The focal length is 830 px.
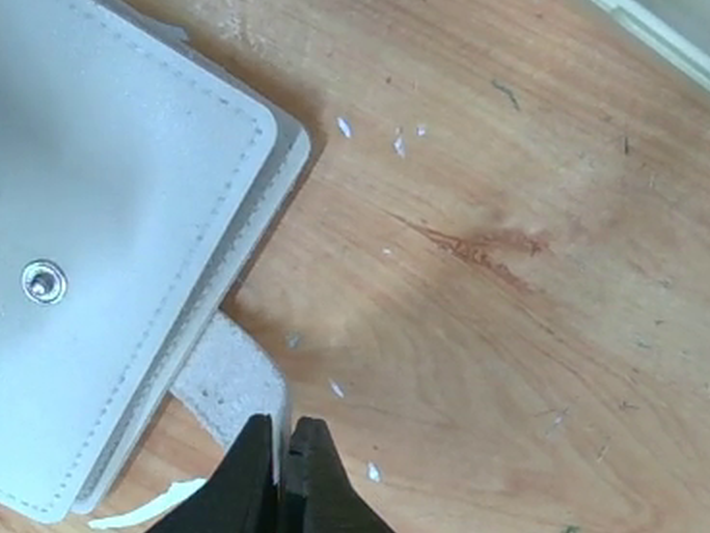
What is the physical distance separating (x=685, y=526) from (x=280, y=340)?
9.5 cm

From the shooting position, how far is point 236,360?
0.566 ft

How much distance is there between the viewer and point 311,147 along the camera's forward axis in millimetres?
162

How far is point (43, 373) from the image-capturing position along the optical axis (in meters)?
0.167

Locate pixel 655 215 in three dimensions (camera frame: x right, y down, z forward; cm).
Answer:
(5.6, -0.9, 15.7)

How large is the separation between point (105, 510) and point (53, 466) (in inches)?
1.02

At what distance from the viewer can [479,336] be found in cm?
16.9

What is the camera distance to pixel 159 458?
18.7cm

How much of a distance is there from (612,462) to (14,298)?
0.127 meters

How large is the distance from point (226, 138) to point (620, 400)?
0.094 m

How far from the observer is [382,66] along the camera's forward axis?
156mm

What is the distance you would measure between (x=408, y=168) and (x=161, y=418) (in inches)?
3.08

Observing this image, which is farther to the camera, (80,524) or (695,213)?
(80,524)

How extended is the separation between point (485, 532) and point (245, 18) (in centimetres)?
11.8

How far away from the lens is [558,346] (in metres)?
0.167

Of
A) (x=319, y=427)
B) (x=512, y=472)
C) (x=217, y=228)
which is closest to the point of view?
(x=319, y=427)

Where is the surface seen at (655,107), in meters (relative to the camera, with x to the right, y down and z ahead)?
(0.053, -0.028, 0.152)

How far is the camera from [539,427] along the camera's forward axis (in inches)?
6.80

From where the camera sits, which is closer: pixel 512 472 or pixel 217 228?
pixel 217 228

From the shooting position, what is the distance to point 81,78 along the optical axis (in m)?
0.151

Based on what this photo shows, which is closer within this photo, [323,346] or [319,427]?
[319,427]

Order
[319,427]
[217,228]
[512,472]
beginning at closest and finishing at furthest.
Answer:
[319,427] → [217,228] → [512,472]

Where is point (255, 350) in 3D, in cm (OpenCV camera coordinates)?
(-2.1, 1.8, 17.3)
